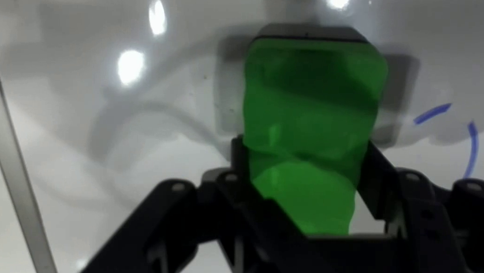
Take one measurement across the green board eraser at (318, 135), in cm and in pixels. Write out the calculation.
Actual size ≈ 5.2 cm
Edges: (244, 132), (370, 138)
Apparent size = sqrt((370 - 244)^2 + (138 - 132)^2) = 126 px
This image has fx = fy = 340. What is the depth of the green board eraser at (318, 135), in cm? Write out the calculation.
Distance = focal length * actual size / apparent size = 340 * 5.2 / 126 = 14.0 cm
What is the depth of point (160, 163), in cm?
17.6
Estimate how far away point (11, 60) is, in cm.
15.0
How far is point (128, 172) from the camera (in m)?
0.177
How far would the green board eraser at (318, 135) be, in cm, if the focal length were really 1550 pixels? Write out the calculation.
Distance = focal length * actual size / apparent size = 1550 * 5.2 / 126 = 64.0 cm
